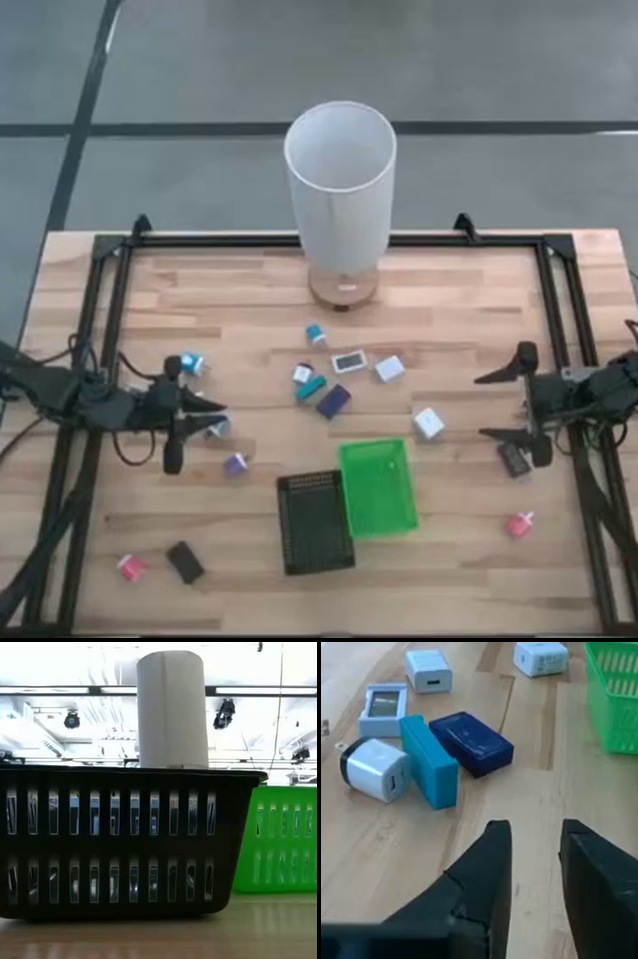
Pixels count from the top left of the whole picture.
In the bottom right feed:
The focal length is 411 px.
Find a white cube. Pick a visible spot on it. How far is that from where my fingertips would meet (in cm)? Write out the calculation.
Where the fingertips would meet: at (538, 836), depth ≈ 11.0 cm
White cube: at (376, 770), depth ≈ 24.6 cm
Ahead = object depth - fingertip depth = 24.6 - 11.0 = 13.6 cm
Right of the fingertips ≈ -8.4 cm
Down from the fingertips ≈ -1.6 cm
Straight-line distance = sqrt(ahead^2 + right^2 + down^2) = sqrt(13.6^2 + (-8.4)^2 + (-1.6)^2) = 16.1 cm
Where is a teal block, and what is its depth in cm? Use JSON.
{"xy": [427, 761], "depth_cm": 24.8}
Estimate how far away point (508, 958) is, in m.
0.19
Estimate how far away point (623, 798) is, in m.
0.28
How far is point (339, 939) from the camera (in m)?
0.03
